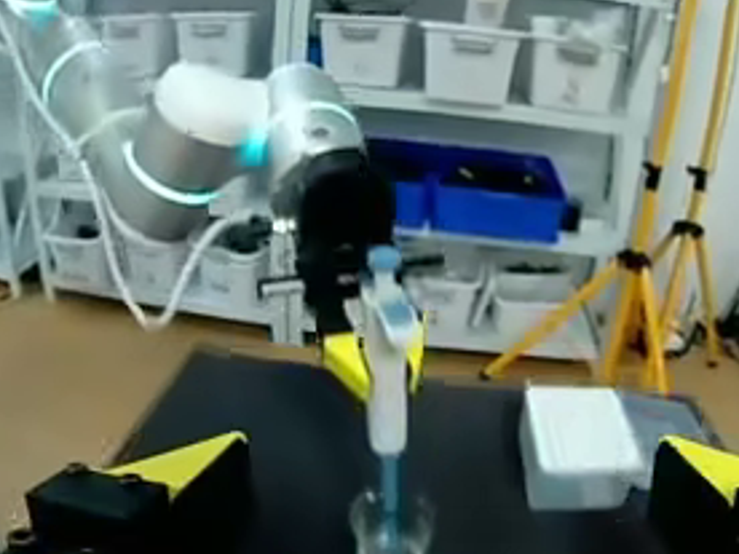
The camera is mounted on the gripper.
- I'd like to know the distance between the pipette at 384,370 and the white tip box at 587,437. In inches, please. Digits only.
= 11.8
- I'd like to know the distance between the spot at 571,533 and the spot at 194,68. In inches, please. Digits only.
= 21.9
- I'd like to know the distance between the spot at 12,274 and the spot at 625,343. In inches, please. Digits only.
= 107.8
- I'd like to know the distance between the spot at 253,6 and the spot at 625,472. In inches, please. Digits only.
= 84.2
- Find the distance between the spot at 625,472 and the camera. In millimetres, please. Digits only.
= 479
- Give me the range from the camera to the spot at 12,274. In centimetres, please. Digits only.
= 228.2
